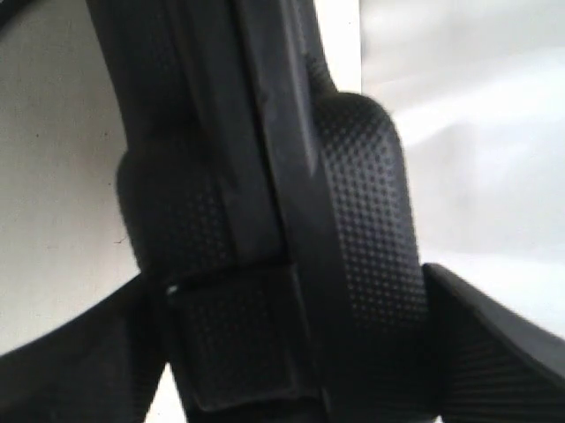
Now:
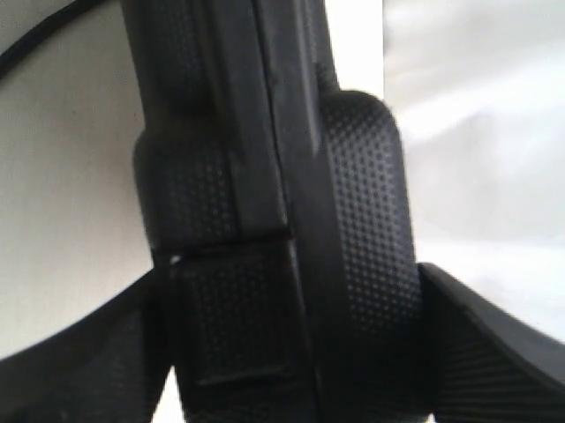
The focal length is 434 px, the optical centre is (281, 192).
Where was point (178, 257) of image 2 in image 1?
moved
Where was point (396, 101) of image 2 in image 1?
hidden
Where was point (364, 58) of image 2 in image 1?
[342, 65]
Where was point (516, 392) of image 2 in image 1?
on the gripper
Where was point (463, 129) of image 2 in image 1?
[442, 140]
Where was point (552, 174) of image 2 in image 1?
[530, 187]
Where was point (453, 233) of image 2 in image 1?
[432, 244]
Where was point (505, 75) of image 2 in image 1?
[484, 86]
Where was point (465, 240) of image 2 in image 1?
[444, 251]
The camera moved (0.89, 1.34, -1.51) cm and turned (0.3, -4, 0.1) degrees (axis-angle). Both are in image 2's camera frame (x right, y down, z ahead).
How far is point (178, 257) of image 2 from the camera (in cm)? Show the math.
Match in image 1: it moved, so can't triangulate
Depth by eye ≈ 9.2 cm
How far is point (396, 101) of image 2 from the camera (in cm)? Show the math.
Match in image 1: hidden, so can't triangulate
Depth by eye ≈ 50.8 cm
